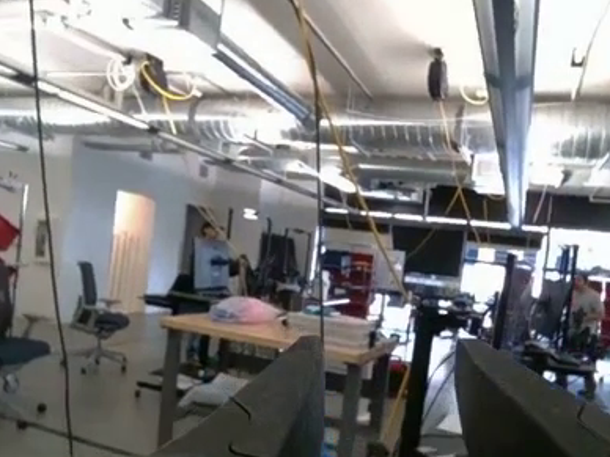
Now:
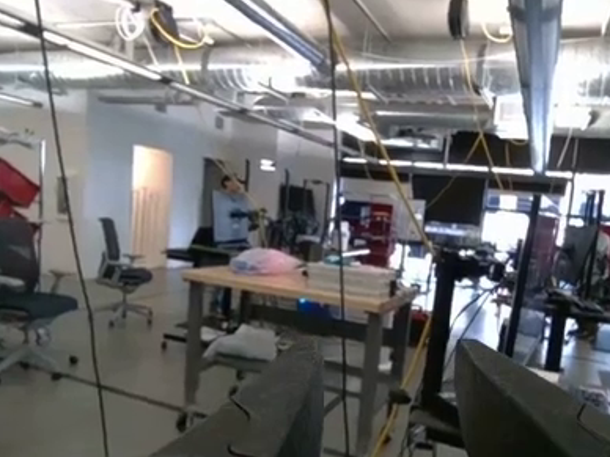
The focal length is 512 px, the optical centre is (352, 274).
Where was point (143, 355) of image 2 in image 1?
[115, 404]
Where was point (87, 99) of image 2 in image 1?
[73, 145]
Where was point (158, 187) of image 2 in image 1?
[138, 233]
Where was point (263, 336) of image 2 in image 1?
[240, 386]
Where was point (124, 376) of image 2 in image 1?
[95, 425]
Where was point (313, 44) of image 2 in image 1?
[298, 100]
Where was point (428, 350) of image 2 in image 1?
[407, 402]
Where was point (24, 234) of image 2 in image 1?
[0, 277]
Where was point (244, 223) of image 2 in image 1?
[225, 271]
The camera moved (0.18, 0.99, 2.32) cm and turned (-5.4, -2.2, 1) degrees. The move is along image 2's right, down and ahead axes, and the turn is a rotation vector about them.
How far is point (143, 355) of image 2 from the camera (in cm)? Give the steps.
In image 1: (115, 404)
Lens distortion: small
Without the rotation = (115, 404) rotated by (5.4, 2.2, -1) degrees = (145, 356)
Disparity in x = 145 - 143 = 2 px, too small to triangulate
Depth ≈ 432.1 cm
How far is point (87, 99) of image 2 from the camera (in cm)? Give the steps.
In image 1: (73, 145)
Lens distortion: small
Without the rotation = (73, 145) rotated by (5.4, 2.2, -1) degrees = (88, 100)
Disparity in x = 88 - 87 = 1 px, too small to triangulate
Depth ≈ 527.6 cm
